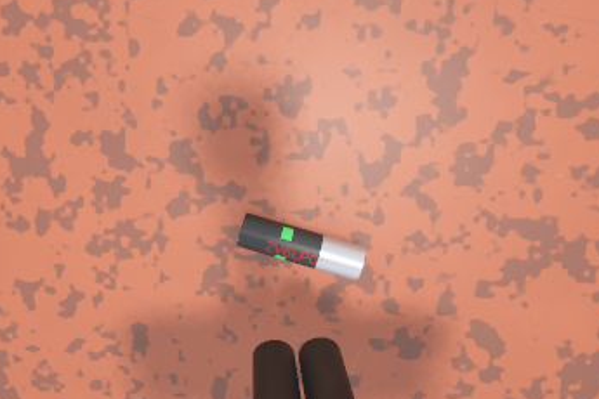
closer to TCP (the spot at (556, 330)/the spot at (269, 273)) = The spot at (269, 273).
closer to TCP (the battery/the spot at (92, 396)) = The battery.
